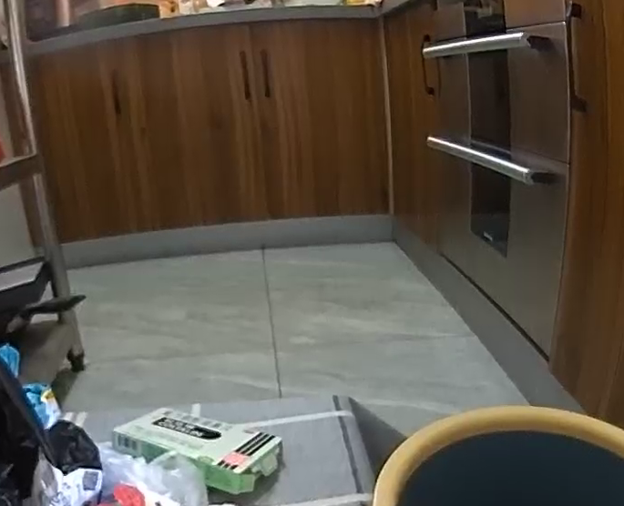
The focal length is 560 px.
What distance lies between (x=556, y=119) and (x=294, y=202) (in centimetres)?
112.6

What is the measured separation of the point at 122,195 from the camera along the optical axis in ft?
5.740

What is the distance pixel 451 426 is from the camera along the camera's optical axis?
422 mm

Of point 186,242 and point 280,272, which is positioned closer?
point 280,272

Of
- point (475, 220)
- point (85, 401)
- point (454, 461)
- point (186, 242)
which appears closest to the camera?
point (454, 461)

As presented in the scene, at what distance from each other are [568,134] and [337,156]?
1.093 meters

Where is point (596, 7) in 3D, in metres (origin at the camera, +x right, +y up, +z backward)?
(0.375, 0.341, -0.621)

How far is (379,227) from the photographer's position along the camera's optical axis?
1870 millimetres

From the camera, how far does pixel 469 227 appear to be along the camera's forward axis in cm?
119.1

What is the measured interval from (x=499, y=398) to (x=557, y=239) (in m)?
0.315

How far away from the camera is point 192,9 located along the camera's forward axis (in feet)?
6.978

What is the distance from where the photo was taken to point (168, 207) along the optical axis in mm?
1780

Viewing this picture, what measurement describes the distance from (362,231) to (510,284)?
2.962 feet

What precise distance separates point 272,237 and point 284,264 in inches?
7.01

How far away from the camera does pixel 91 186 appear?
68.10 inches

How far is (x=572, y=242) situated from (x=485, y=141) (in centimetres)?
35.3

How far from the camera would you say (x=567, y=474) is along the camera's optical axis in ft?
1.378

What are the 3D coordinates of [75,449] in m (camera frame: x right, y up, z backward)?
(-0.123, -0.100, -0.261)

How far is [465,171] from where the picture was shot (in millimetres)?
1188

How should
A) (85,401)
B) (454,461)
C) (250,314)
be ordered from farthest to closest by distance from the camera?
(250,314), (85,401), (454,461)

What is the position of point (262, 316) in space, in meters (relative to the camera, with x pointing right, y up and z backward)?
(-0.116, -0.149, -1.319)

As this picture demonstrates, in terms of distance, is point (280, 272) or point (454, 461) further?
point (280, 272)
